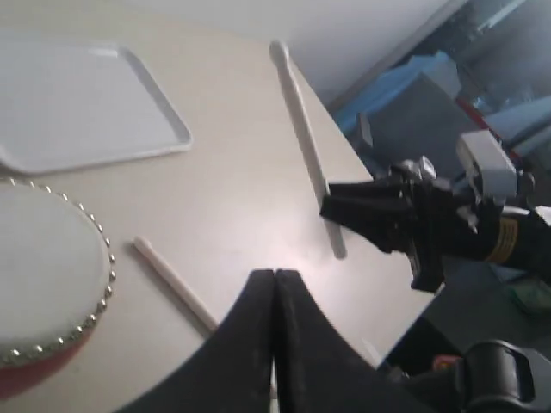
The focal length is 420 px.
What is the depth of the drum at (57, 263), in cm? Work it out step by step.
Actual size ~ 10.6 cm
Endpoints: (57, 194), (57, 353)
Size in pixels = 353 - 194 = 159 px
Distance from the camera = focal length * actual size / size in pixels = 420 * 10.6 / 159 = 28.0 cm
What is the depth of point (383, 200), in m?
0.36
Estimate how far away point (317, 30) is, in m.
1.05
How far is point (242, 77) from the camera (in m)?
0.83
